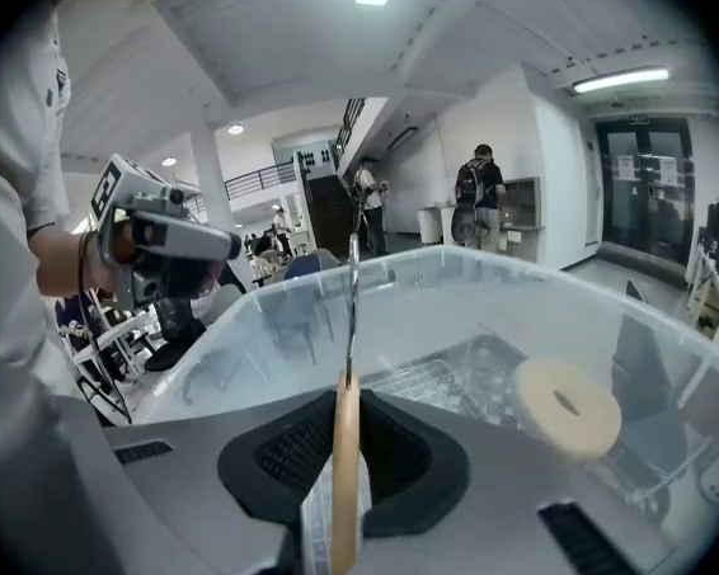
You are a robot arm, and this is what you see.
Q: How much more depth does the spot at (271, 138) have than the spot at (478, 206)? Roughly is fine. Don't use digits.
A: four hundred twenty-one centimetres
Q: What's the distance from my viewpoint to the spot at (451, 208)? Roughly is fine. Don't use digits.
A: two hundred ninety-four centimetres
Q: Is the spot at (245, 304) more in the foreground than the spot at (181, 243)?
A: nope
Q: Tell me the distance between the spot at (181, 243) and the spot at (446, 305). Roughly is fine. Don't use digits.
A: forty-three centimetres
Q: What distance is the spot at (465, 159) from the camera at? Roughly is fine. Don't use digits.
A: two hundred sixty-three centimetres
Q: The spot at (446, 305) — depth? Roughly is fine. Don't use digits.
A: thirty-nine centimetres
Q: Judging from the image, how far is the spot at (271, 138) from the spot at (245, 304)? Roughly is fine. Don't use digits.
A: eight hundred ninety centimetres
